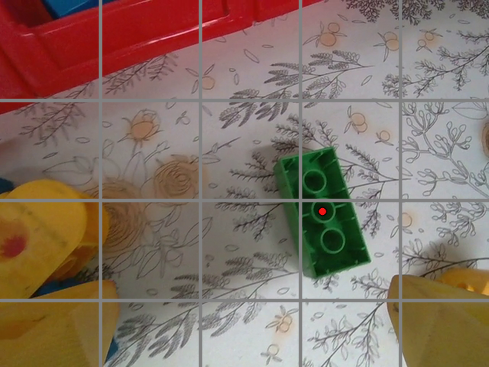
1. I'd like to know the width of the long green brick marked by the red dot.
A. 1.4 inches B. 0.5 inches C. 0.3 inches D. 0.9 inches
A. 1.4 inches
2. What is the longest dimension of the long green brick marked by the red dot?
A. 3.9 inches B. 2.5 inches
B. 2.5 inches
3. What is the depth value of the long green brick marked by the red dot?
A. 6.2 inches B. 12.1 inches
A. 6.2 inches
